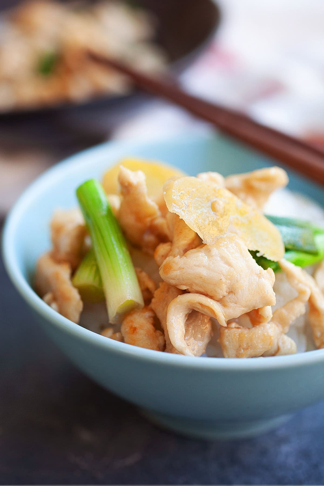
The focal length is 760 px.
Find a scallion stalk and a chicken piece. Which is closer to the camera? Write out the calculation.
Scallion stalk: at (110, 252), depth ≈ 23.9 cm
Chicken piece: at (223, 276), depth ≈ 21.4 cm
Compare the depths: 21.4 < 23.9
Closer to the camera: chicken piece
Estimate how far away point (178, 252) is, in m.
0.222
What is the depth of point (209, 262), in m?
0.215
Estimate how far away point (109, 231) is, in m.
0.243
